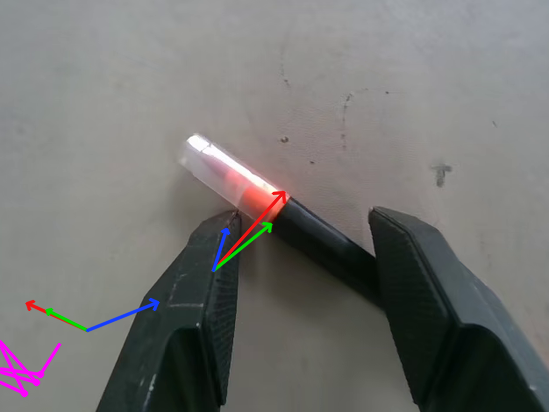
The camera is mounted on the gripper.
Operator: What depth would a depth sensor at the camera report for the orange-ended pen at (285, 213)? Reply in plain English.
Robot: The scene depth at the orange-ended pen at (285, 213) is 97 millimeters.
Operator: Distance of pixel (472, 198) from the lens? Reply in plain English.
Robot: The camera sees pixel (472, 198) at a depth of 108 millimeters.
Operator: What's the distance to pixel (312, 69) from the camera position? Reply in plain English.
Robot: From where the picture was taken, pixel (312, 69) is about 113 millimeters away.
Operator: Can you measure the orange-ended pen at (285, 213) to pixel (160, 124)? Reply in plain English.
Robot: In the real scene, the orange-ended pen at (285, 213) and pixel (160, 124) are separated by 48 millimeters, point to point.
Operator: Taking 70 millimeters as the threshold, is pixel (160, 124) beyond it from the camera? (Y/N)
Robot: Y.
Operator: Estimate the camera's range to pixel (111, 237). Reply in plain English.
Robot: In camera coordinates, pixel (111, 237) has a depth of 101 millimeters.
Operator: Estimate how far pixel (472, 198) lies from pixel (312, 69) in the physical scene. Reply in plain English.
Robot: distance from pixel (312, 69) to pixel (472, 198) is roughly 66 millimeters
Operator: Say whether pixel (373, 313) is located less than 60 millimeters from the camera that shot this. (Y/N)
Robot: N.
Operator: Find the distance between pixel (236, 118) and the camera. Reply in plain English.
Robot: From the lens, pixel (236, 118) is about 110 millimeters away.
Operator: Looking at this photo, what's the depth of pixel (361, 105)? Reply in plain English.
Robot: The estimated depth of pixel (361, 105) from the camera is 112 millimeters.
